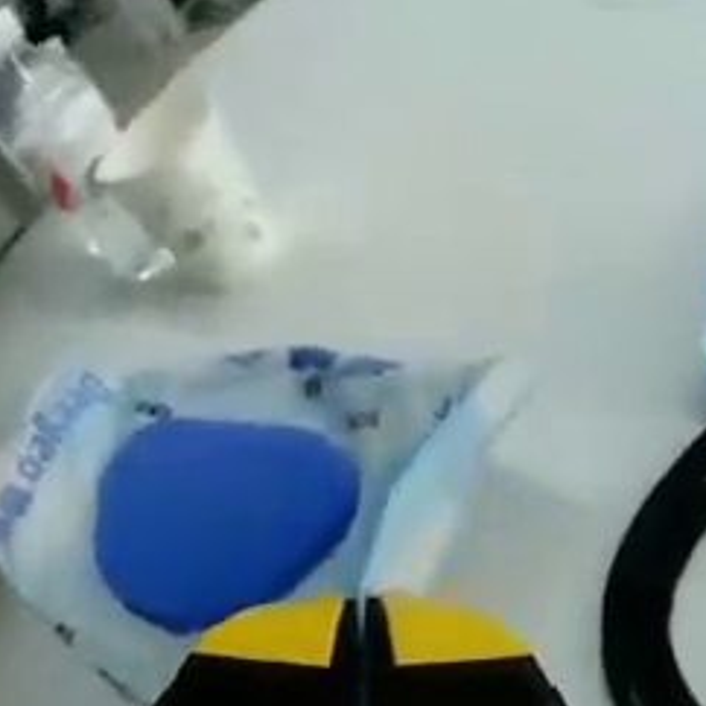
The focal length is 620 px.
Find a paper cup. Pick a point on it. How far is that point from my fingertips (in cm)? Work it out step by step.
Where the fingertips would meet: at (396, 549), depth ~ 12.8 cm
Paper cup: at (173, 167), depth ~ 25.6 cm
Forward = object depth - fingertip depth = 25.6 - 12.8 = 12.8 cm
Right of the fingertips ~ -8.5 cm
Down from the fingertips ~ -11.2 cm
Total distance = sqrt(forward**2 + right**2 + down**2) = sqrt(12.8**2 + (-8.5)**2 + (-11.2)**2) = 19.0 cm
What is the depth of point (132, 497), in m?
0.196
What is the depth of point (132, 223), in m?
0.329
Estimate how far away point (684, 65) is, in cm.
27.5
